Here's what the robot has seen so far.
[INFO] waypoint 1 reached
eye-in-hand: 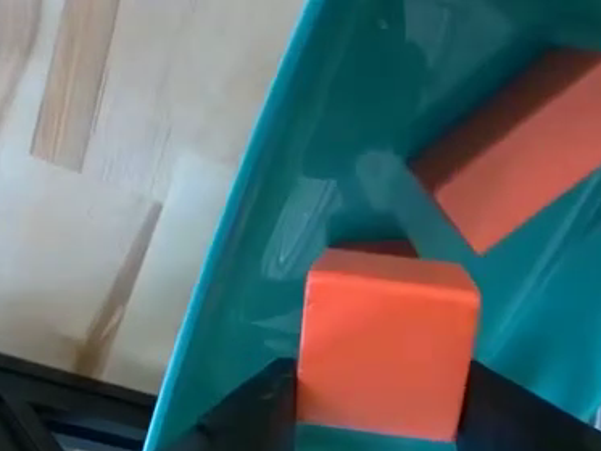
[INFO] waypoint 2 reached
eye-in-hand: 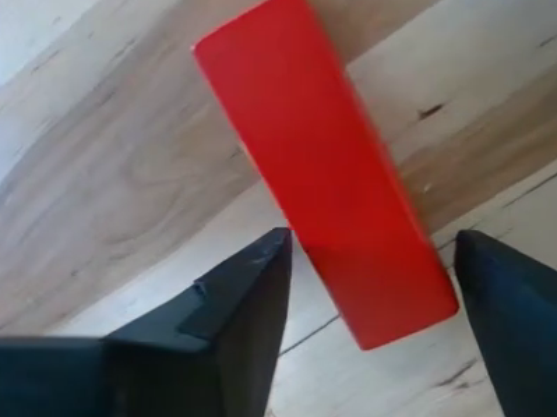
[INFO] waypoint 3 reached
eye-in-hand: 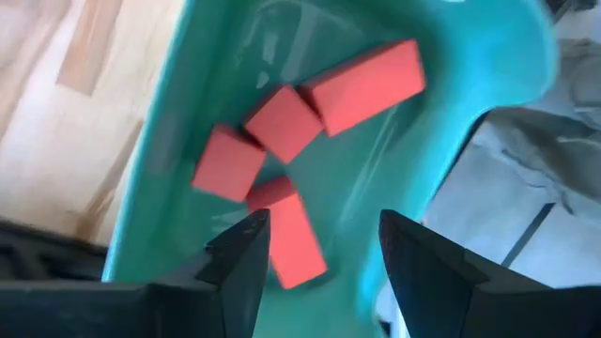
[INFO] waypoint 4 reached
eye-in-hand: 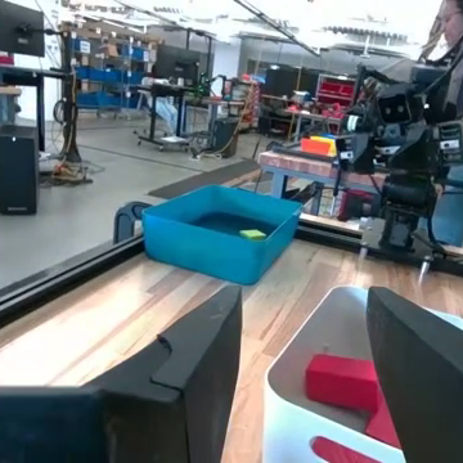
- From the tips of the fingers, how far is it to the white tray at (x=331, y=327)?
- Roughly 0.316 metres.
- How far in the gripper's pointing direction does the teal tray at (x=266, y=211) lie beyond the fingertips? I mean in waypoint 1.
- Looks like 0.084 metres.
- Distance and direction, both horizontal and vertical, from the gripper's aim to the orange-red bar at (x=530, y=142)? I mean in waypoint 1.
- The move is 0.047 metres right and 0.046 metres up.
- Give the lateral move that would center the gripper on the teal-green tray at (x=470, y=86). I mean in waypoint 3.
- 0.079 metres right or so.
